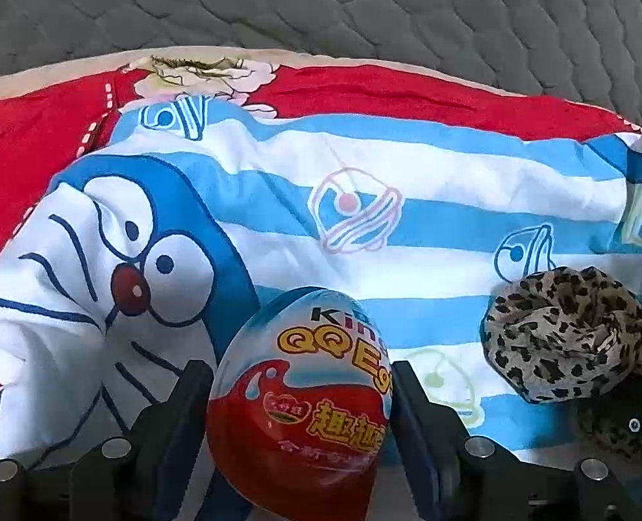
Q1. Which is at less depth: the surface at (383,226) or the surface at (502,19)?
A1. The surface at (383,226), I think.

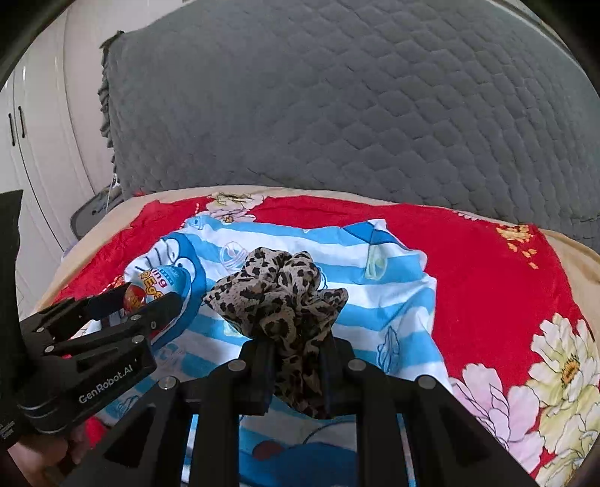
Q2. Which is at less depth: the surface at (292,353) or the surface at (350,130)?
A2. The surface at (292,353), I think.

